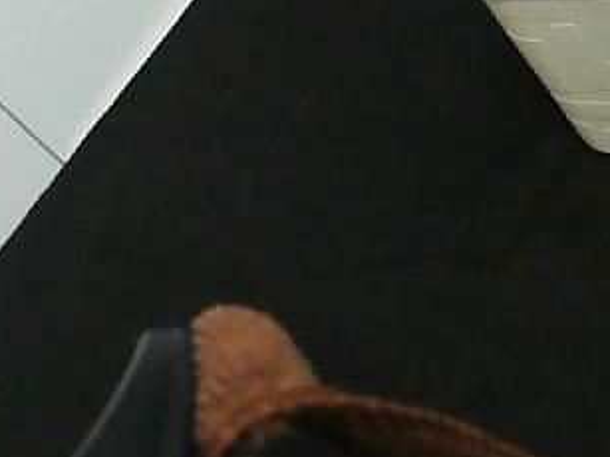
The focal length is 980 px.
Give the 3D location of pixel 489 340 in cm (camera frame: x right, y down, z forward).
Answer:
(12.2, 7.4, 68.7)

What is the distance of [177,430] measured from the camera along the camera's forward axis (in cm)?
9.3

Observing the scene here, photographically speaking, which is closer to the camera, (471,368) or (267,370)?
(267,370)

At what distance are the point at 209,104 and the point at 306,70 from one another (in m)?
0.114

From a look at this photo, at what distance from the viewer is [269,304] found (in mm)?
798

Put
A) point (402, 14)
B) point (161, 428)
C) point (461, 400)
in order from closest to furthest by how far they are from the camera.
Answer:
point (161, 428), point (461, 400), point (402, 14)

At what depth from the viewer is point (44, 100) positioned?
1038 mm

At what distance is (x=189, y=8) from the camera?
115.3cm

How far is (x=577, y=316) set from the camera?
66.7cm

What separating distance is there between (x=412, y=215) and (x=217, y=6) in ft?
1.498

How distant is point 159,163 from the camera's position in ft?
3.237

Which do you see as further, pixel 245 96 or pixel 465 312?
pixel 245 96

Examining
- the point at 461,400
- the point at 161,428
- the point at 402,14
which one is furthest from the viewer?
the point at 402,14

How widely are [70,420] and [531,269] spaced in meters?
0.395

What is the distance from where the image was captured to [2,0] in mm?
991

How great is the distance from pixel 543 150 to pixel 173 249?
0.336 m

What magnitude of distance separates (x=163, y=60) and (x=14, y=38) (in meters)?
0.177

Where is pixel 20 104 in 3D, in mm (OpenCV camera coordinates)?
(-303, -132, 1018)

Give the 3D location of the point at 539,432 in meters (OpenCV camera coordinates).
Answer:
(0.141, 0.123, 0.635)

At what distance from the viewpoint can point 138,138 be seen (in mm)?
1034

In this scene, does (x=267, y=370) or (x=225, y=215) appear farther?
(x=225, y=215)

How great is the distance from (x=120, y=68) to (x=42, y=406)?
1.383 feet

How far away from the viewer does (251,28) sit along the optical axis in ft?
3.464
